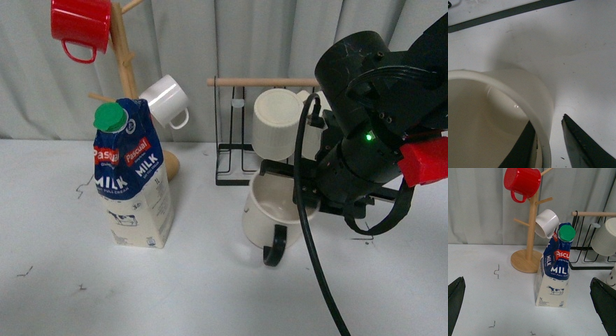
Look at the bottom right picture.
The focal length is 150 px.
In the left-right direction, the milk at <553, 267> is displaced from the claw by 77 millimeters right.
